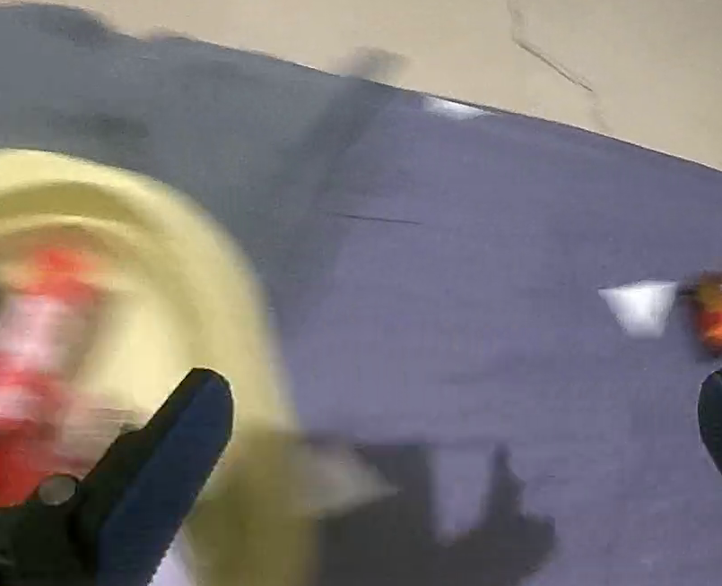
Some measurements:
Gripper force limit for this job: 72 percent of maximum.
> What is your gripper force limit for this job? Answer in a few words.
72 percent of maximum
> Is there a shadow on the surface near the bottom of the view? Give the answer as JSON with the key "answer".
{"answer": "yes"}
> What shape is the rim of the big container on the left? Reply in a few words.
Round and curved
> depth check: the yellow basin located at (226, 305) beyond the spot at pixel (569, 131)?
no
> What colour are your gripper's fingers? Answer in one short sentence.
They are black or very dark blue.
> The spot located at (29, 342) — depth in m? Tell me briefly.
Somewhere near 0.235 m.
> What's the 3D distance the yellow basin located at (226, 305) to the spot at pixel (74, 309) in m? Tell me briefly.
Just about 0.081 m.
